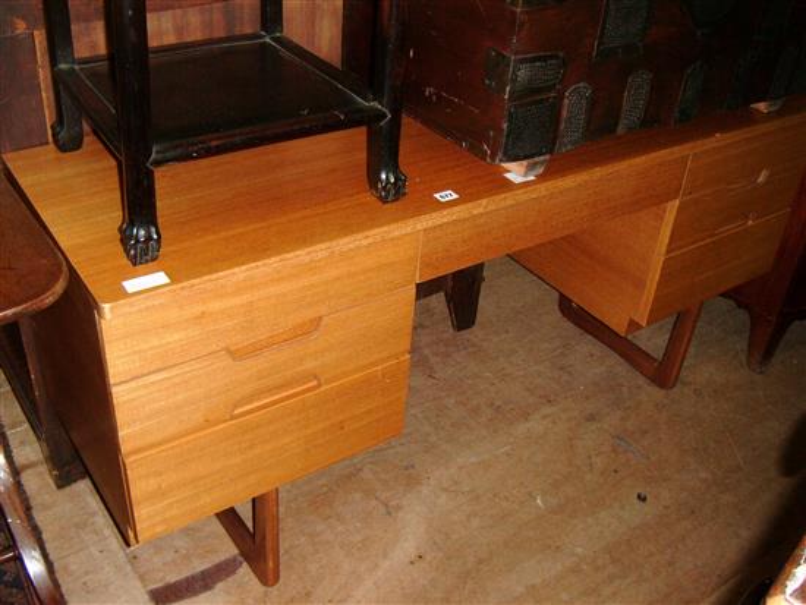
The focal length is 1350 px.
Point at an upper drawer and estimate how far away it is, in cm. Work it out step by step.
Position in the image: (251, 305)
Edge pixels: (107, 349), (415, 255)
Size in pixels = √((415 − 107)² + (349 − 255)²) = 322 px
True size ≈ 40.6 cm
Depth = focal length × true size ÷ size in pixels = 1350 × 40.6 ÷ 322 = 170.2 cm
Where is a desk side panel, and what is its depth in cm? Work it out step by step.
Position in the image: (82, 391)
Edge pixels: (71, 271), (129, 541)
Size in pixels = √((129 − 71)² + (541 − 271)²) = 276 px
True size ≈ 37.3 cm
Depth = focal length × true size ÷ size in pixels = 1350 × 37.3 ÷ 276 = 182.4 cm
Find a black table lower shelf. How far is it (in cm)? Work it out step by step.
Position in the image: (226, 97)
Edge pixels: (74, 97), (384, 109)
Size in pixels = √((384 − 74)² + (109 − 97)²) = 310 px
True size ≈ 41.3 cm
Depth = focal length × true size ÷ size in pixels = 1350 × 41.3 ÷ 310 = 179.9 cm
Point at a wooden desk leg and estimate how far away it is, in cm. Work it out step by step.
Position in the image: (633, 350)
Edge pixels: (560, 311), (685, 356)
Size in pixels = √((685 − 560)² + (356 − 311)²) = 133 px
True size ≈ 25.8 cm
Depth = focal length × true size ÷ size in pixels = 1350 × 25.8 ÷ 133 = 261.9 cm
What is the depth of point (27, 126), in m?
1.942
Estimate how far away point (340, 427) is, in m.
1.926
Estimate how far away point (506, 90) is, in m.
1.812
